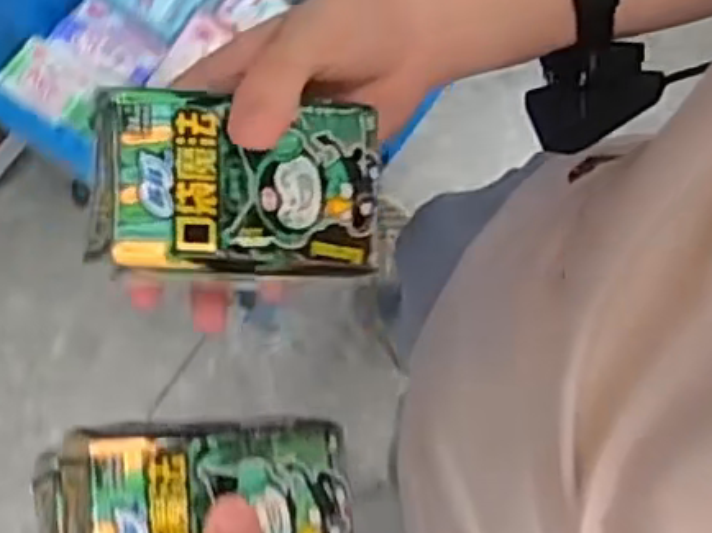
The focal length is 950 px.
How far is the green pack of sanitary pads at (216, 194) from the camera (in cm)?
36.0
